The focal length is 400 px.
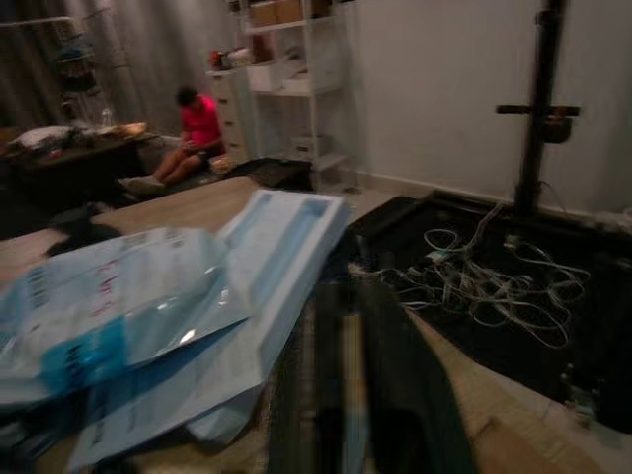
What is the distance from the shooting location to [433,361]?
0.074 m

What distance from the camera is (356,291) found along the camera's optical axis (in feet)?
0.296

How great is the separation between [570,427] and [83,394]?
1029 mm

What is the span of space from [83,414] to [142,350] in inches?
2.95

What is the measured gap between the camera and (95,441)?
26.3cm

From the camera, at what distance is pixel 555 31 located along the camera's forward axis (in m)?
1.173

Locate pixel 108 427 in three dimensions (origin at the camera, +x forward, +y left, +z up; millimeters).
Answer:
(268, 134, -123)

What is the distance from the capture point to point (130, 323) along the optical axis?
0.265 meters

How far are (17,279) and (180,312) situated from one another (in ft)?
0.503

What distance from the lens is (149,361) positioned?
0.263 meters

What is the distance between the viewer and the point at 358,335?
3.13 inches

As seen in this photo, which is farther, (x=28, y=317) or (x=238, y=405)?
(x=28, y=317)

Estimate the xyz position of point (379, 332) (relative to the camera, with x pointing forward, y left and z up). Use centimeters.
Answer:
(7.6, -1.3, -1.7)

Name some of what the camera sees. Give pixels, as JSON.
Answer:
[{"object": "person", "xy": [199, 127]}]

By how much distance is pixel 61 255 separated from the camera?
0.334m

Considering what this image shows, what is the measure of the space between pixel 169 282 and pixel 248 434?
0.372ft

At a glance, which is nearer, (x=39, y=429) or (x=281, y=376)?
(x=281, y=376)

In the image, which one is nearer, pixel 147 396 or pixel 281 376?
pixel 281 376
